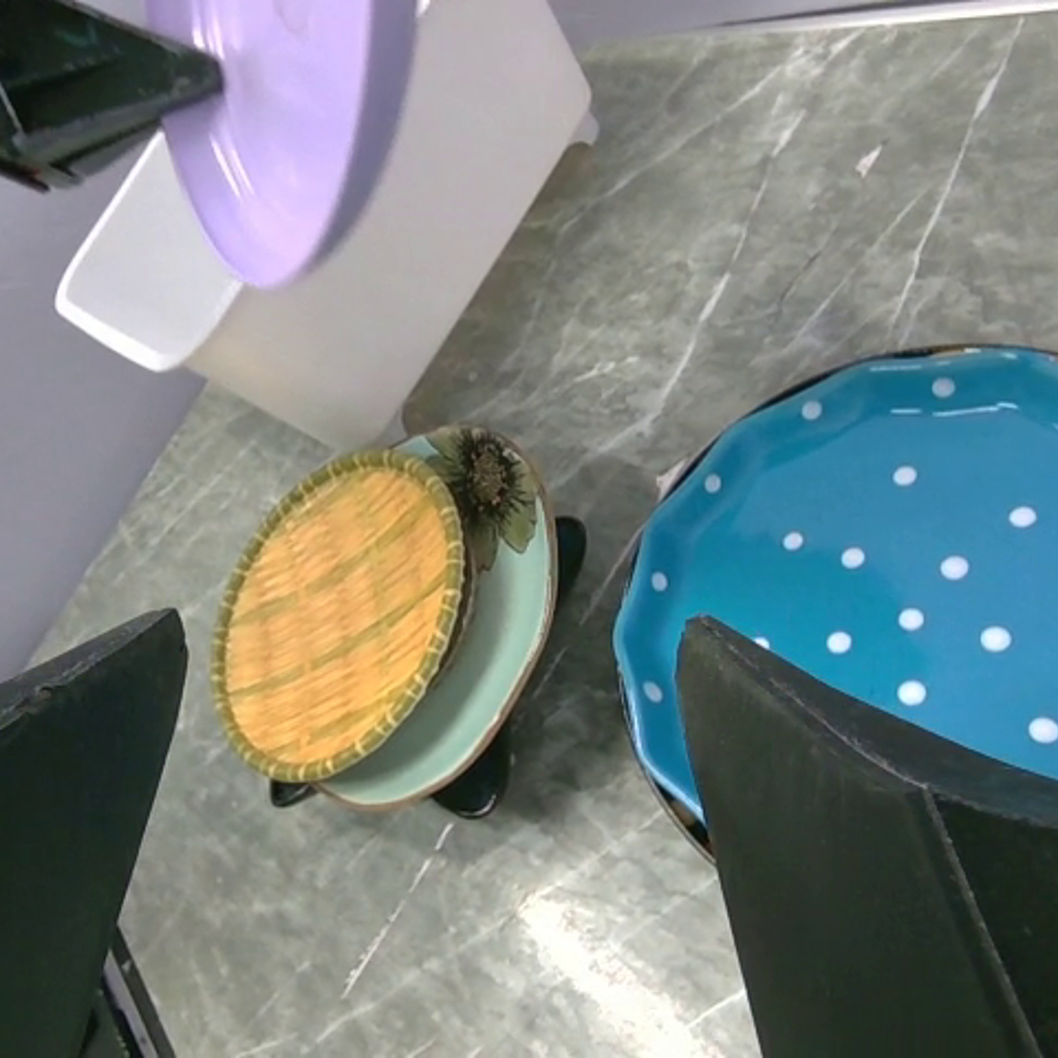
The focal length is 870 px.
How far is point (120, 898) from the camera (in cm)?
12.2
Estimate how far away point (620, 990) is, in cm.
35.2
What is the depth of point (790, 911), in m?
0.097
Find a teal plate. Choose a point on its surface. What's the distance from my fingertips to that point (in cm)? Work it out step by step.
Where the fingertips would meet: at (423, 631), depth ~ 14.9 cm
Teal plate: at (470, 699), depth ~ 38.9 cm
Forward = object depth - fingertip depth = 38.9 - 14.9 = 24.0 cm
Right of the fingertips ~ 1.2 cm
Down from the fingertips ~ 6.1 cm
Total distance = sqrt(forward**2 + right**2 + down**2) = sqrt(24.0**2 + 1.2**2 + 6.1**2) = 24.8 cm
